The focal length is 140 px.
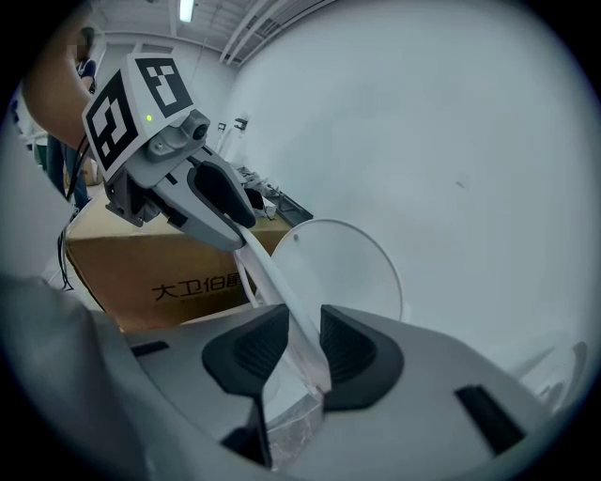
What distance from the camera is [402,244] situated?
0.386 metres

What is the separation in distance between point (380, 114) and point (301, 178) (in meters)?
0.439

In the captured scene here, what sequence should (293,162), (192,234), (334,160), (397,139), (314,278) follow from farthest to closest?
(293,162) > (334,160) > (397,139) > (314,278) > (192,234)

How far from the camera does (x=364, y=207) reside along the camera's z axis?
46.7 cm

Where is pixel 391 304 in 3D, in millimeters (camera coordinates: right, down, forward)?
(154, 119, 211)

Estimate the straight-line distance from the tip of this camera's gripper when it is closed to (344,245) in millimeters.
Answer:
196

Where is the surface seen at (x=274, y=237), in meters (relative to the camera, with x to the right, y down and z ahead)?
(-0.108, 0.000, 0.524)

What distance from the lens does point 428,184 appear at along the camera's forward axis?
0.320 metres

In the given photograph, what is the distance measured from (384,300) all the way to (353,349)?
0.634 feet

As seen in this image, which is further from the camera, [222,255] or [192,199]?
[222,255]

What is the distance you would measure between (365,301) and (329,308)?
0.183 meters

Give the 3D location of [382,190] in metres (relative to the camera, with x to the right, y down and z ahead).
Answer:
(0.261, -0.155, 0.419)

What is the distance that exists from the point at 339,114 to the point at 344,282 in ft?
2.216

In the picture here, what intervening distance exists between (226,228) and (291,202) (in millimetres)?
572

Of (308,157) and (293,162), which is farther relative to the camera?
(293,162)

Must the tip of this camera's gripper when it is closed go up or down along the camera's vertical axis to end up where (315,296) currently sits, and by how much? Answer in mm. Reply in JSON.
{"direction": "down", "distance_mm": 86}

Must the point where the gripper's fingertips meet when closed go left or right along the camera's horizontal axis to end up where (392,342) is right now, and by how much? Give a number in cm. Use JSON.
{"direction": "right", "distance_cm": 5.0}

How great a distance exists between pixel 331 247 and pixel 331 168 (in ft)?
1.323

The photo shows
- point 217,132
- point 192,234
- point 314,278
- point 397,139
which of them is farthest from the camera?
point 217,132

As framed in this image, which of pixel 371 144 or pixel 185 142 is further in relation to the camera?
pixel 371 144

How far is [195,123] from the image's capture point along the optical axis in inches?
3.34

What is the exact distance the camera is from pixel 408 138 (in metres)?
0.338

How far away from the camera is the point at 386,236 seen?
1.379ft

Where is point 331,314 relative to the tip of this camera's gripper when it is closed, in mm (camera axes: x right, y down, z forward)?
(27, 3, -11)

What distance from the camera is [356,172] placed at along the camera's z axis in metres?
0.479

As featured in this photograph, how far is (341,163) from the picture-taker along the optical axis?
0.518m

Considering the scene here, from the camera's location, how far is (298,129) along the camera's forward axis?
67.9 cm
